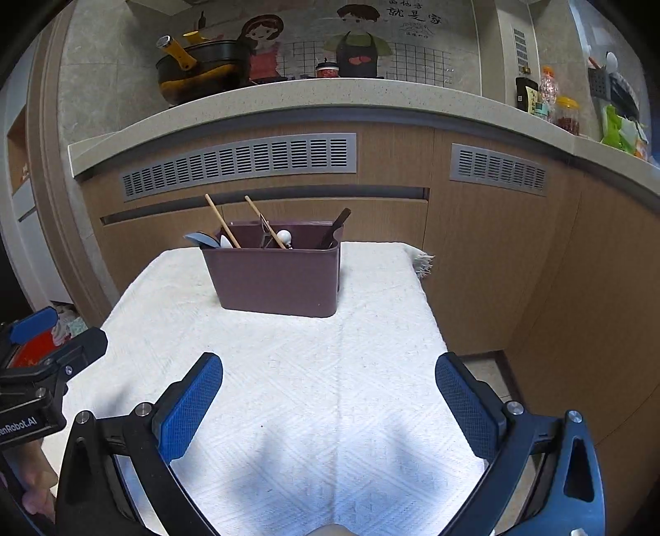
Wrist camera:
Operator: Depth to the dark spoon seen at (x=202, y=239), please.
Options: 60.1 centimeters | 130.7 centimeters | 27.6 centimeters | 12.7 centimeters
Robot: 27.6 centimeters
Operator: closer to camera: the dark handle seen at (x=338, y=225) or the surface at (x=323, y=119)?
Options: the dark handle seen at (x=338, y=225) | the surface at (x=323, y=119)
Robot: the dark handle seen at (x=338, y=225)
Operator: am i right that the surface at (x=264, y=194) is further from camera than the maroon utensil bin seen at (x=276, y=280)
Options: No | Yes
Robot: Yes
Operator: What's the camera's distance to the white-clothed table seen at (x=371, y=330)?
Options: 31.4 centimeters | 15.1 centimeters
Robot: 31.4 centimeters
